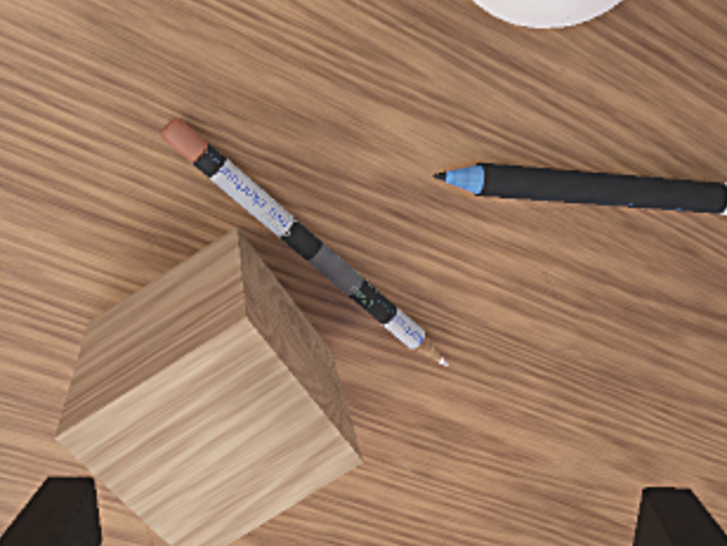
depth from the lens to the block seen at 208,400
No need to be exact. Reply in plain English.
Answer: Measured from the camera, the block seen at 208,400 is 17 cm away.
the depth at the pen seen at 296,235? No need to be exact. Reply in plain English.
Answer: The range from the camera to the pen seen at 296,235 is 21 cm.
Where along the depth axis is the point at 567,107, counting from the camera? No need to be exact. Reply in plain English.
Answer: The camera is separated from the point at 567,107 by 22 cm.
